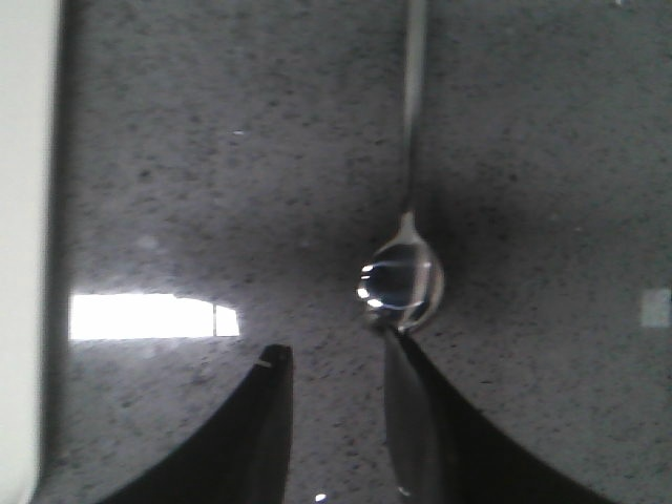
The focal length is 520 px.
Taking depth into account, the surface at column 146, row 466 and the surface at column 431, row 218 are 6 inches apart.
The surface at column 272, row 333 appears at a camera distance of 9 inches.
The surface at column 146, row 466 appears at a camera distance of 9 inches.
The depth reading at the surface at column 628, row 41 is 9 inches.
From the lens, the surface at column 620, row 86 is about 9 inches away.
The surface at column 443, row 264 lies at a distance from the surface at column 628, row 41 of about 5 inches.
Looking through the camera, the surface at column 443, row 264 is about 9 inches away.
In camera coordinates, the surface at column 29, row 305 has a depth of 8 inches.
